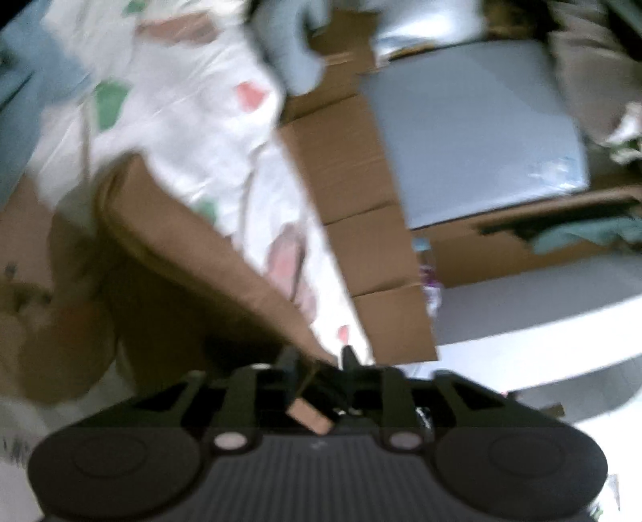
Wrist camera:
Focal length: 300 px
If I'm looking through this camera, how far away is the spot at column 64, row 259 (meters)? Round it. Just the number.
0.18
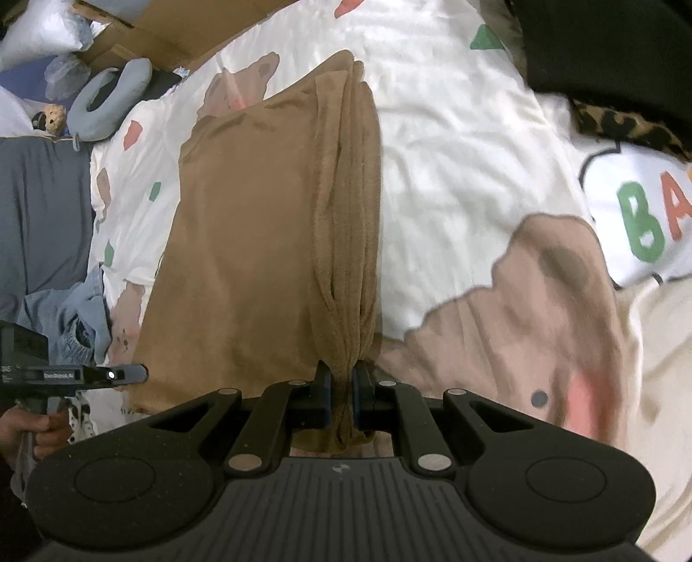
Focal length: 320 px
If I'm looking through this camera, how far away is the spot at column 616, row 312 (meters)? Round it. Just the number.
0.12
